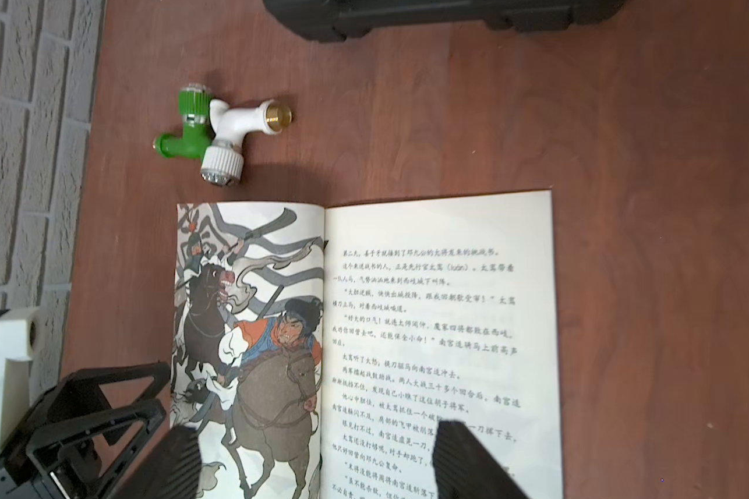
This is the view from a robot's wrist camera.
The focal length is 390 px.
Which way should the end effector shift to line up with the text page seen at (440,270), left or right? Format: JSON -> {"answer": "right"}
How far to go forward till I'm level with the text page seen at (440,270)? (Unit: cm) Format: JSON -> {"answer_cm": 16.1}
